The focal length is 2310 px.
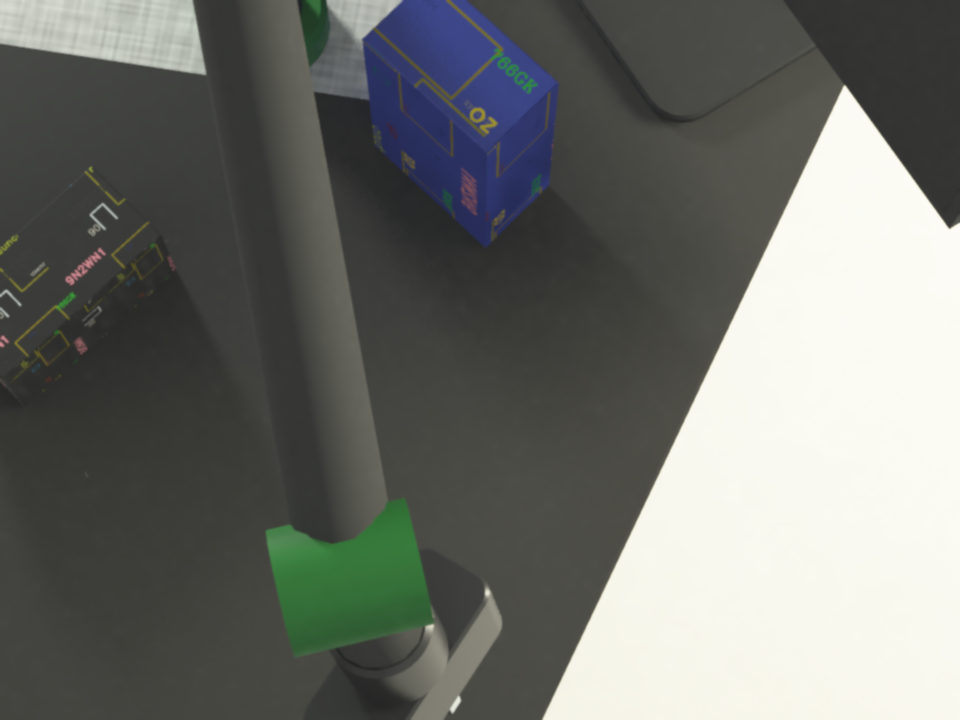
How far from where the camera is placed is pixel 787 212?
7.889 ft

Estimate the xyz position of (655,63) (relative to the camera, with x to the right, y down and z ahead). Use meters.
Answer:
(0.112, -0.189, 1.471)

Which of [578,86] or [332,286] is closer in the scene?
[332,286]

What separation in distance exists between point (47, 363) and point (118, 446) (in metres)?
0.069

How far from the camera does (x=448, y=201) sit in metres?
1.431

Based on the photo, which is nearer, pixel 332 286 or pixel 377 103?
pixel 332 286

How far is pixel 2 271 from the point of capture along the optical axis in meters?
1.370

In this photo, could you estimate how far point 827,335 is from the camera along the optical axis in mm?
2371

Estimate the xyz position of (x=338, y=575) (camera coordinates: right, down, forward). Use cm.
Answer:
(-6.0, 9.1, 97.5)

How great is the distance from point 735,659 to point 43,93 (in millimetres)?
1076

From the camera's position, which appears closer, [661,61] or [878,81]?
[878,81]

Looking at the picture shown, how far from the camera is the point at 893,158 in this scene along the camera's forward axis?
2.420m

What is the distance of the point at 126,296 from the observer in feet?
4.629

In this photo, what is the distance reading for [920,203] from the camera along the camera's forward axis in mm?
2408

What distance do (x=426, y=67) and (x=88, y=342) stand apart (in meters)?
0.290

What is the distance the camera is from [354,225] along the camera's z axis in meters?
1.453

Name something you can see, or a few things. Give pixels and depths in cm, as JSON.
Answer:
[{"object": "box", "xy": [461, 111], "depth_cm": 128.6}]

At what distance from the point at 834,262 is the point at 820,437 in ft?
0.612
